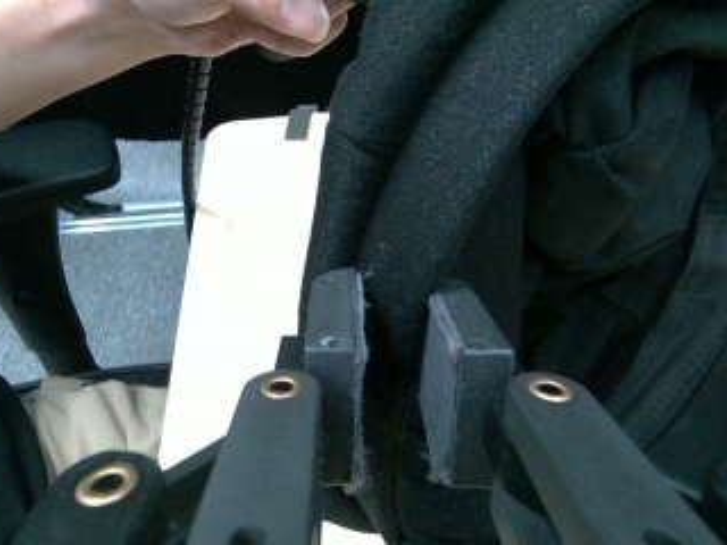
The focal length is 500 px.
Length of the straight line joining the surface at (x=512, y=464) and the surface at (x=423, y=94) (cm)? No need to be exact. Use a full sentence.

The vector from the surface at (x=512, y=464) to the surface at (x=423, y=94) has a length of 6 centimetres.

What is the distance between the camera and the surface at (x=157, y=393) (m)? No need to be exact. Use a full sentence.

The range from the camera to the surface at (x=157, y=393) is 0.41 metres.

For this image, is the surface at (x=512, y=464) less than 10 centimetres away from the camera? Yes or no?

Yes.

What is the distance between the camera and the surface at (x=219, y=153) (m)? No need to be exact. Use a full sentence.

In camera coordinates, the surface at (x=219, y=153) has a depth of 0.44 metres.

